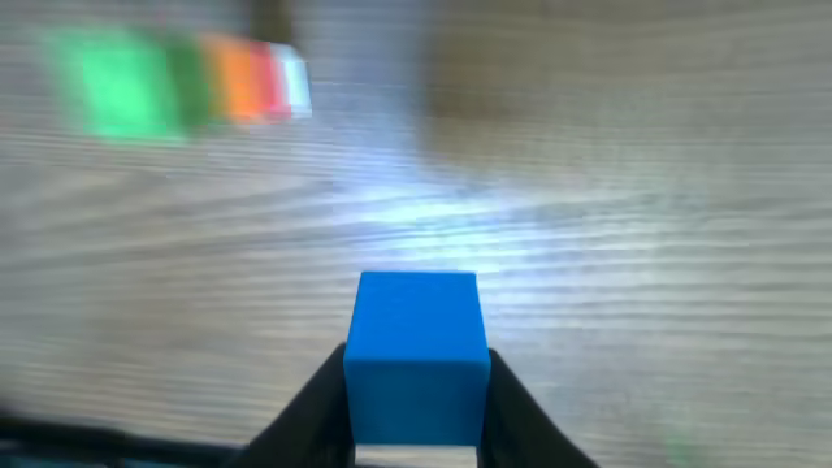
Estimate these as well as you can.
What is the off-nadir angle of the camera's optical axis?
25 deg.
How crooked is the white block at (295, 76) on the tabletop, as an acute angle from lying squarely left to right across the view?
78 deg.
